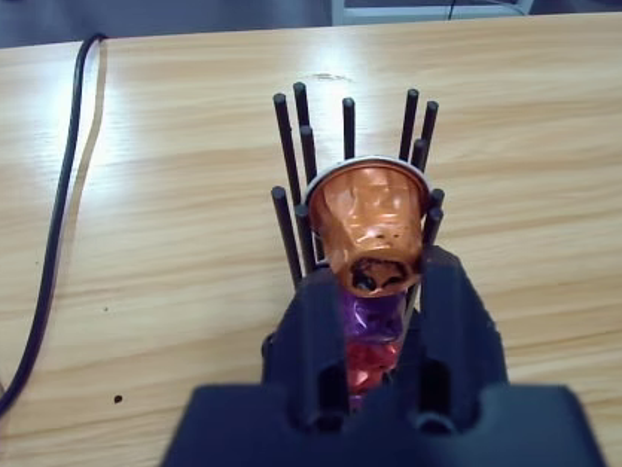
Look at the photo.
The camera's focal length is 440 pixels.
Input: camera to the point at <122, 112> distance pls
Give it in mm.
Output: 422
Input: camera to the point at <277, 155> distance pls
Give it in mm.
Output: 389
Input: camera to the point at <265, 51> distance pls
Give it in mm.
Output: 461
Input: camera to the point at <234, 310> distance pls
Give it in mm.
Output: 315
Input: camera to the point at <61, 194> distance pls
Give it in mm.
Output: 368
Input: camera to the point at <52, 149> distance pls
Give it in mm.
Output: 402
